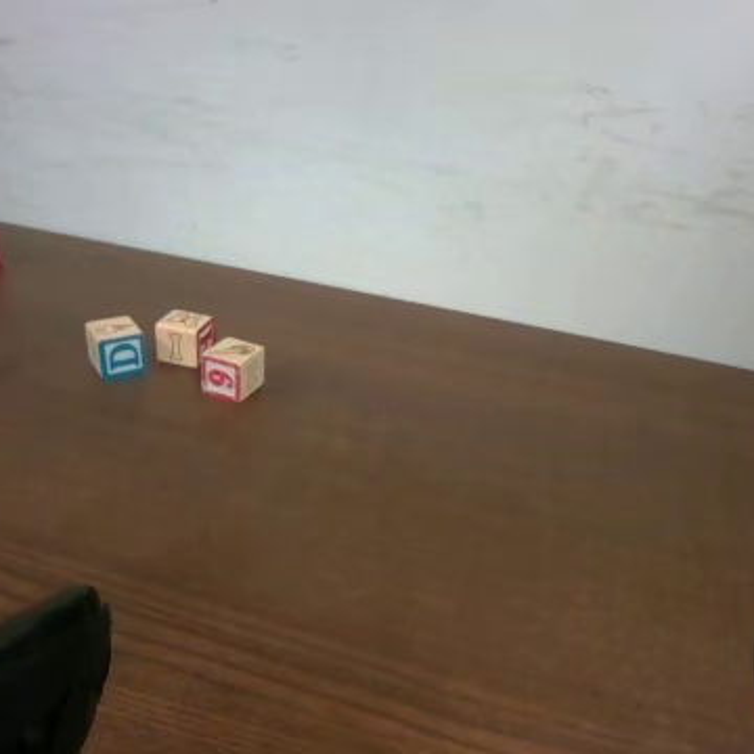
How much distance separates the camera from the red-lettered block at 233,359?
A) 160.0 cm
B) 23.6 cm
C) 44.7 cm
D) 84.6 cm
C
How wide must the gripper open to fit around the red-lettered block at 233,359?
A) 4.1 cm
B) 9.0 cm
A
